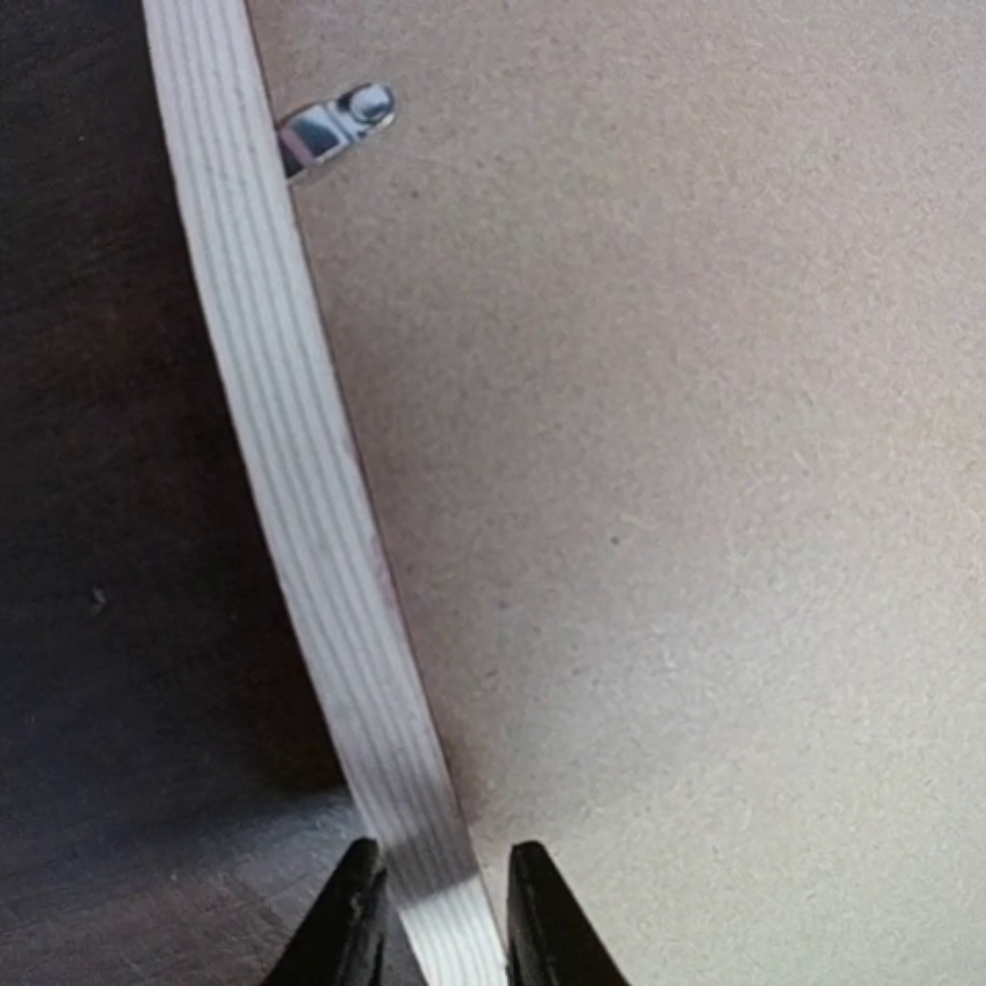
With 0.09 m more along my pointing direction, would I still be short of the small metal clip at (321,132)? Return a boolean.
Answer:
false
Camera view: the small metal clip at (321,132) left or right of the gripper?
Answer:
left
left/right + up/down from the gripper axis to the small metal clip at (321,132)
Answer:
0.018 m left, 0.100 m up
